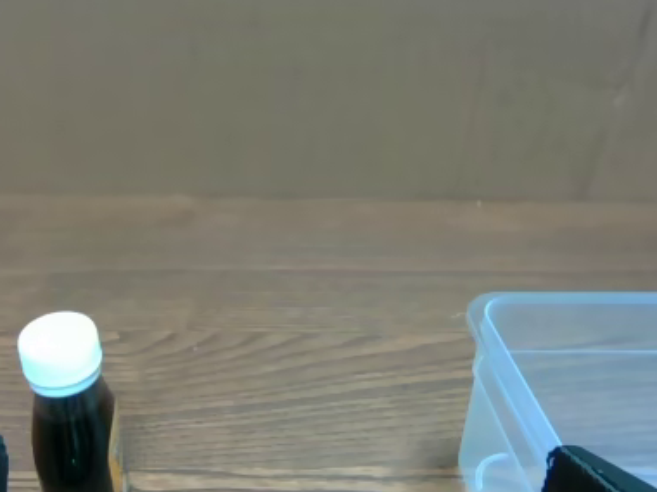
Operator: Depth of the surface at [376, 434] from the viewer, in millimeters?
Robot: Around 322mm.
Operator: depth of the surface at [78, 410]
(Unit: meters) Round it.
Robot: I'd estimate 0.20m.
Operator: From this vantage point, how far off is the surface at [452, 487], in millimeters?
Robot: Estimated at 295mm.
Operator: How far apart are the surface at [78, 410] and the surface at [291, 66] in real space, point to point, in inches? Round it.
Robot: About 17in.
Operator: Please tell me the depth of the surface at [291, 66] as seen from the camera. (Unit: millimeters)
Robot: 554mm from the camera.
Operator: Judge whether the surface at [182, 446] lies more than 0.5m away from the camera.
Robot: no
